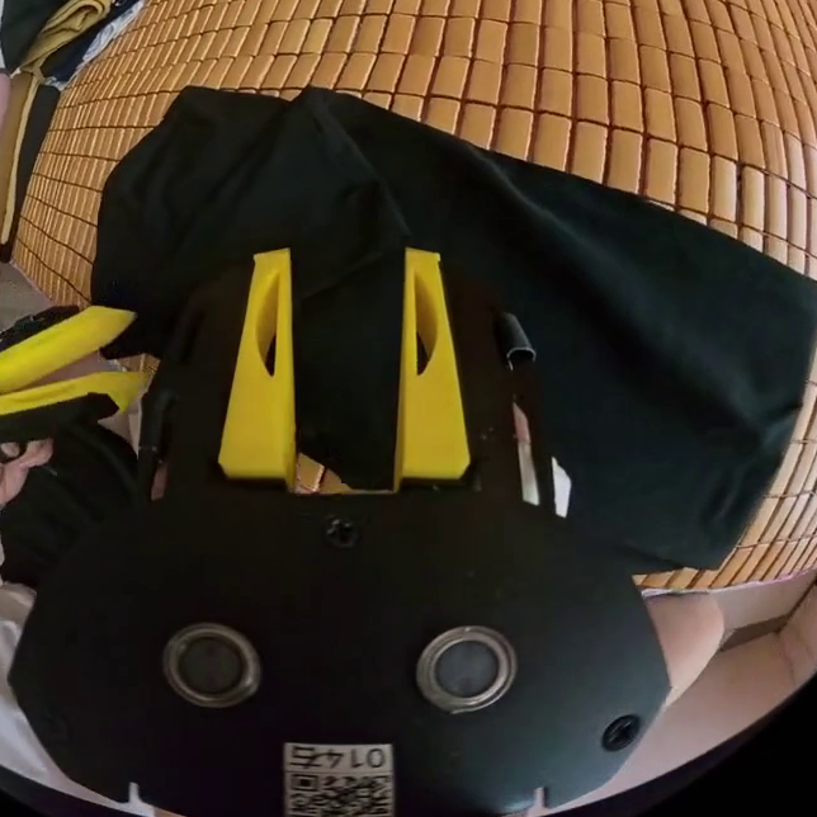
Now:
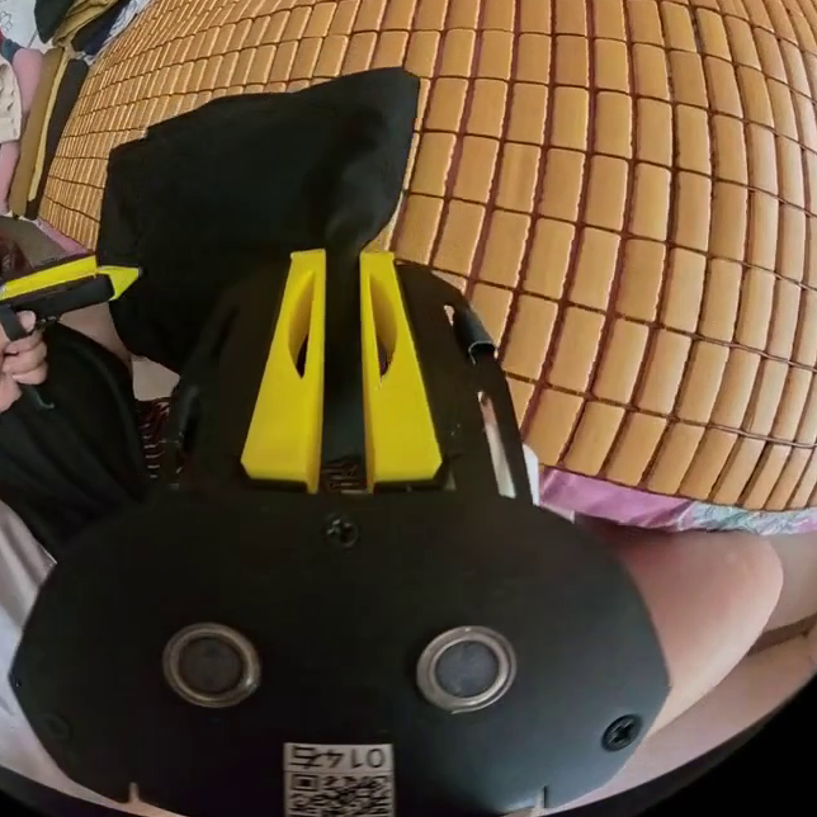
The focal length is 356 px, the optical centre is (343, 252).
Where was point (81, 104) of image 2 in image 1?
[54, 139]
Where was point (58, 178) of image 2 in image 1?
[32, 223]
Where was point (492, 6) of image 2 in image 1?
[547, 139]
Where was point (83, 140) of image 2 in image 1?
[58, 186]
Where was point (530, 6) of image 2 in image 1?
[587, 146]
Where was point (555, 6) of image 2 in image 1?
[612, 150]
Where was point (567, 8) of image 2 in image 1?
[625, 154]
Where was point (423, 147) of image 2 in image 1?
hidden
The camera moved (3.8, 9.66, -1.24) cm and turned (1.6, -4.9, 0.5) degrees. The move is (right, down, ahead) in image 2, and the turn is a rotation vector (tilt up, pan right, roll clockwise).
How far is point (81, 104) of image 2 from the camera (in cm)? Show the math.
In image 1: (54, 139)
Lens distortion: too large to triangulate
Estimated depth ≈ 50.3 cm
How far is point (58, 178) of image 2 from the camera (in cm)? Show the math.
In image 1: (32, 223)
Lens distortion: too large to triangulate
Estimated depth ≈ 49.1 cm
